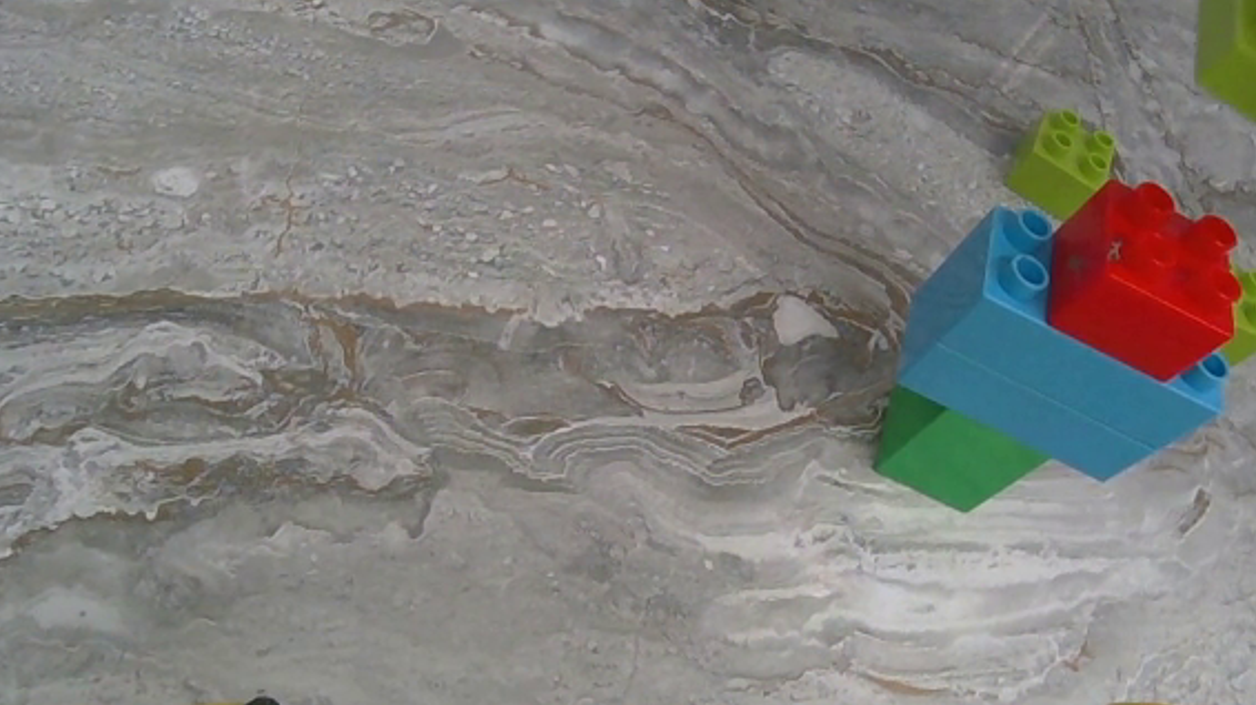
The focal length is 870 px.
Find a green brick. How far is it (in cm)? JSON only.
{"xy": [944, 455], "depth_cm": 23.8}
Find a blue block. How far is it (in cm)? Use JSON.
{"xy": [955, 380], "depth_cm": 21.0}
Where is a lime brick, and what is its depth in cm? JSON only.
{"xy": [1064, 162], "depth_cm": 32.8}
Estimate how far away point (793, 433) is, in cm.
25.2
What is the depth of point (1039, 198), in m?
0.339
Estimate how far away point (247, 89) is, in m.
0.250
